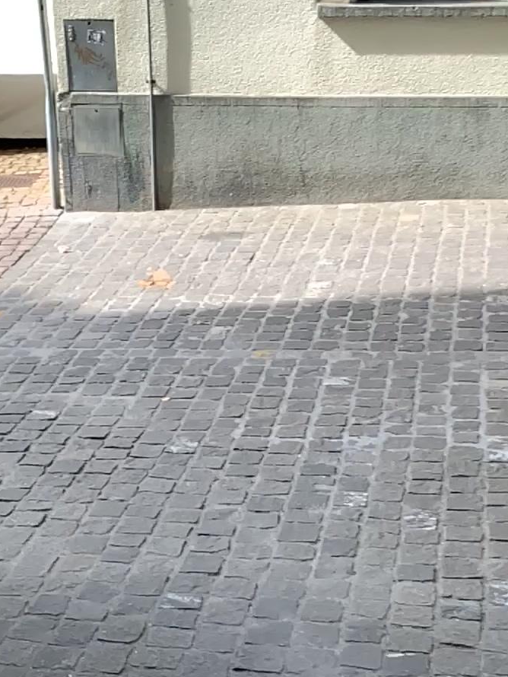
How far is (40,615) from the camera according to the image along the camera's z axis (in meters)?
2.92

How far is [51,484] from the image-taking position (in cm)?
366

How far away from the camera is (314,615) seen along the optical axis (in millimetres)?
2923

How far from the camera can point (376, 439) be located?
3.97m

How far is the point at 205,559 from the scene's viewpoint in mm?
3202

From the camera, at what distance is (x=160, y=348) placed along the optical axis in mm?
4911

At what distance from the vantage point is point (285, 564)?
317 cm

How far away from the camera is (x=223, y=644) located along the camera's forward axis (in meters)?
2.80
